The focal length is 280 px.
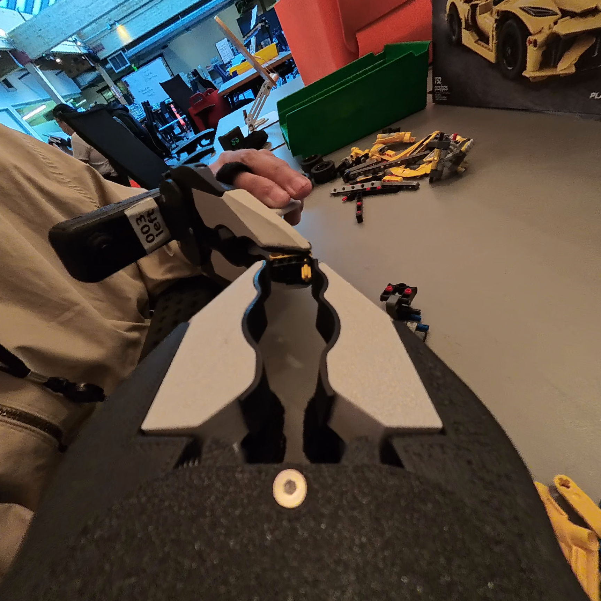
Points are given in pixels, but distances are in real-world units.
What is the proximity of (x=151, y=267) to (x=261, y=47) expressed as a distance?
404.1 cm

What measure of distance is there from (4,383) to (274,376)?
0.762 ft

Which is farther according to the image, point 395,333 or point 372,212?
point 372,212

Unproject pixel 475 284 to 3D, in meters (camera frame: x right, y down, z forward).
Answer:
(0.151, -0.014, 0.246)

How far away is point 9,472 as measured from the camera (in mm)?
226

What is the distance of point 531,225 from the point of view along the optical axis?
0.872ft

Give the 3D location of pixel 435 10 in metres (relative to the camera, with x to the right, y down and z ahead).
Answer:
(0.221, -0.476, 0.457)

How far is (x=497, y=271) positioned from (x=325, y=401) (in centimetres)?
24.2

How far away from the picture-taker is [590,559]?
0.125m

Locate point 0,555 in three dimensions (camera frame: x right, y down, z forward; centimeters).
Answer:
(-22.1, 18.8, 20.7)

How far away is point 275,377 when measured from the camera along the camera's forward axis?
0.841ft

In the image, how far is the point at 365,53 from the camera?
0.652m

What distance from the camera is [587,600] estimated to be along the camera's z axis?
4.3 centimetres

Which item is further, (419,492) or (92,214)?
(92,214)

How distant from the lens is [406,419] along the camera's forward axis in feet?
0.216

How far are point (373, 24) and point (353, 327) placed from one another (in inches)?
33.16

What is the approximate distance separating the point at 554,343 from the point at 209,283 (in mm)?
349

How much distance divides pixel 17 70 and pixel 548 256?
25.634 ft

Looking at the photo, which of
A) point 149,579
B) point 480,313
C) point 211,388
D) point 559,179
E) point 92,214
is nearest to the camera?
point 149,579

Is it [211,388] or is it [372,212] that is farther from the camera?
[372,212]

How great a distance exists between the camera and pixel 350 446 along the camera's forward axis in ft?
0.197

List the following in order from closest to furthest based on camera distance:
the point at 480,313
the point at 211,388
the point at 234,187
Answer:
the point at 211,388 < the point at 234,187 < the point at 480,313

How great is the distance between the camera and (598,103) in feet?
1.077
